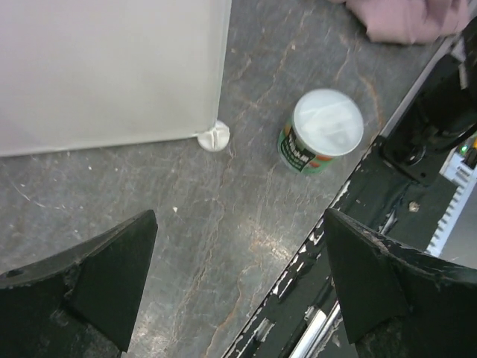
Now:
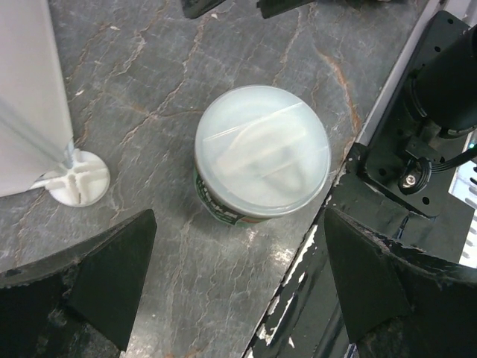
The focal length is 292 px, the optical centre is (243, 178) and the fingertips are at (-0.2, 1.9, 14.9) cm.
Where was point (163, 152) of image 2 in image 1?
[259, 127]
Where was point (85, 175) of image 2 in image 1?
[220, 132]
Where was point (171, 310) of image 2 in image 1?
[260, 215]
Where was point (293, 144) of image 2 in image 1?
[344, 121]
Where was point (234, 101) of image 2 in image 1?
[314, 97]
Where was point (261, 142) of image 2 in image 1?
[327, 118]
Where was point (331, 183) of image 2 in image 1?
[361, 157]
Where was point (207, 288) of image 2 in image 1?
[281, 207]
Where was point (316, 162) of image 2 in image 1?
[355, 132]
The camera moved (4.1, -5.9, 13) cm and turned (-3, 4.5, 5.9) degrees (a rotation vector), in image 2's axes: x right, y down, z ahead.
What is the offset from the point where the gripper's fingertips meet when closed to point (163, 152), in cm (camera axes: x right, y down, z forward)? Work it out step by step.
Same point in image 1: (259, 127)
Lens distortion: small
Without the rotation = (259, 127) rotated by (3, -4.5, -5.9) degrees = (230, 111)
Parallax in x = 230 - 163 = 67 px
Pixels from centre = 230 - 243 = -13 px
Depth = (focal length * move right - pixels from centre * move ahead) / parallax = (292 * 4.1 - (-13) * 13) / 67 = (1197.2 - (-169)) / 67 = 1366.2 / 67 = 20.4 cm
Right of the camera = (x - centre x) * depth / focal length = (163 - 243) * 20.4 / 292 = -5.6 cm
Down from the camera = (y - centre y) * depth / focal length = (152 - 178) * 20.4 / 292 = -1.8 cm
Offset = (right, down, depth) - fingertips = (-5.6, -1.8, 20.4) - (-0.2, 1.9, 14.9) = (-5.4, -3.7, 5.5) cm
Is that point where the fingertips would close? no
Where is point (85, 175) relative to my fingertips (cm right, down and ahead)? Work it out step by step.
Same point in image 1: (220, 132)
Lens distortion: small
Without the rotation = (220, 132) rotated by (3, -4.5, -5.9) degrees = (191, 120)
Parallax in x = 191 - 85 = 106 px
Pixels from centre = 191 - 243 = -52 px
Depth = (focal length * move right - pixels from centre * move ahead) / parallax = (292 * 4.1 - (-52) * 13) / 106 = (1197.2 - (-676)) / 106 = 1873.2 / 106 = 17.7 cm
Right of the camera = (x - centre x) * depth / focal length = (85 - 243) * 17.7 / 292 = -9.6 cm
Down from the camera = (y - centre y) * depth / focal length = (175 - 178) * 17.7 / 292 = -0.2 cm
Offset = (right, down, depth) - fingertips = (-9.6, -0.2, 17.7) - (-0.2, 1.9, 14.9) = (-9.4, -2.1, 2.8) cm
Is that point where the fingertips would close? no
